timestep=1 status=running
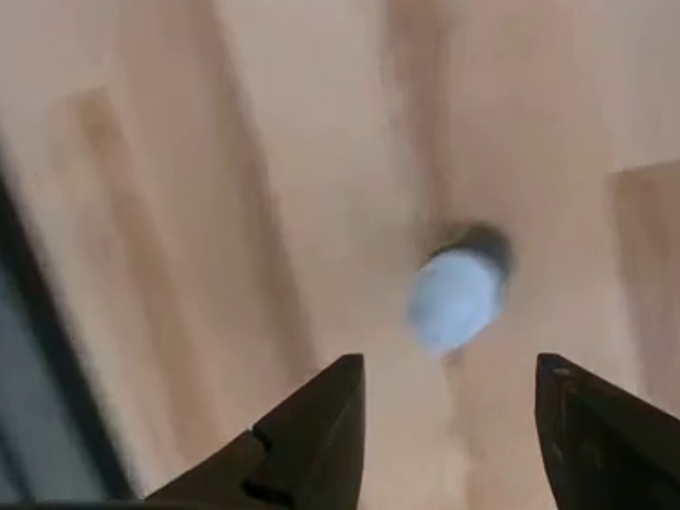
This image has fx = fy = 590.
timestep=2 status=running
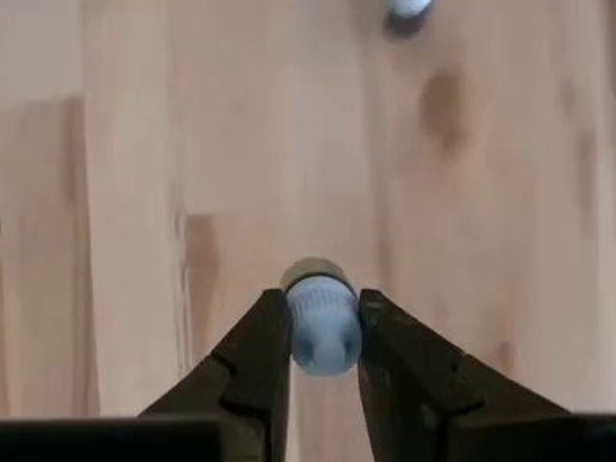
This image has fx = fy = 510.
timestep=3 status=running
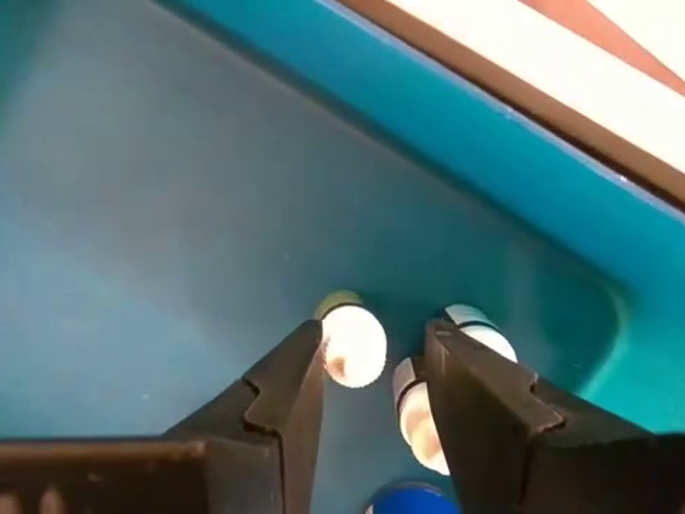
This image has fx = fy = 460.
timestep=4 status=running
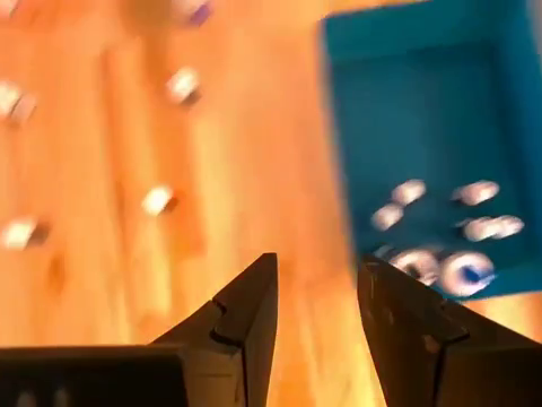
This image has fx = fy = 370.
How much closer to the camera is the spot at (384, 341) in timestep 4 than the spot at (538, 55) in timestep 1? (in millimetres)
48
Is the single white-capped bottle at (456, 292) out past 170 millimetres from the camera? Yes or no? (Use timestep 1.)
No.
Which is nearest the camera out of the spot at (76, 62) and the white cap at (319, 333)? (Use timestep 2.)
white cap at (319, 333)
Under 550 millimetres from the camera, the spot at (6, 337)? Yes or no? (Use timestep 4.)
Yes.
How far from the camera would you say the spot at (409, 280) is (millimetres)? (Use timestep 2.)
212
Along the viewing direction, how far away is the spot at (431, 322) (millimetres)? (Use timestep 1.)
113
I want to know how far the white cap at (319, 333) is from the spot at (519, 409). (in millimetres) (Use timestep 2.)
43
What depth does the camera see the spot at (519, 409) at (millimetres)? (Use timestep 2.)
61
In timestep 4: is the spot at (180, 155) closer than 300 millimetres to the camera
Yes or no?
No.
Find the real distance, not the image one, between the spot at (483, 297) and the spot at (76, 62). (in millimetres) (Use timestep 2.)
204
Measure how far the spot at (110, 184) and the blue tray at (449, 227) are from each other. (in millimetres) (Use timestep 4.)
341
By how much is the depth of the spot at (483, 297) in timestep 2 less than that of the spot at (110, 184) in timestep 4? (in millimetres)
169
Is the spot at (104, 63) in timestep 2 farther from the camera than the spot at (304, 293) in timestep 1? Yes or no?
Yes.
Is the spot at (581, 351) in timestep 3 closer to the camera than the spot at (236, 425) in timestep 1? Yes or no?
Yes.
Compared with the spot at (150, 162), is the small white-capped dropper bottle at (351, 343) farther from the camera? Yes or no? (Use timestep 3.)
No.
